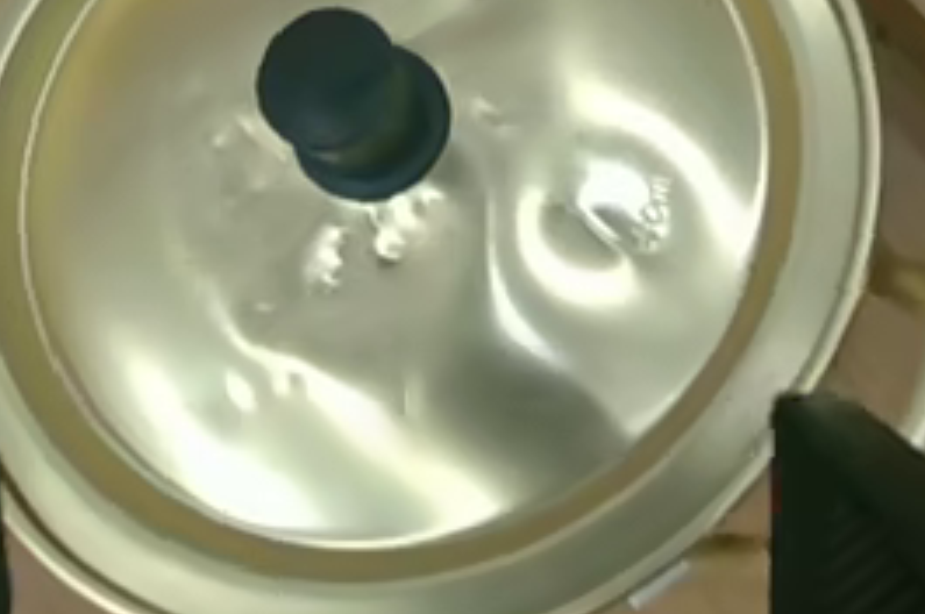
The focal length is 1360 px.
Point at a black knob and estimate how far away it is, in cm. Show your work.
Location: (350, 95)
Endpoints: (279, 31), (424, 176)
Size in the image = sqrt((424 - 279)**2 + (176 - 31)**2) = 205 px
True size ~ 3.4 cm
Distance = focal length * true size / size in the image = 1360 * 3.4 / 205 = 22.6 cm
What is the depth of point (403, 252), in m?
0.224
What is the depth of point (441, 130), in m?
0.226
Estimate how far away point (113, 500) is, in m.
0.220
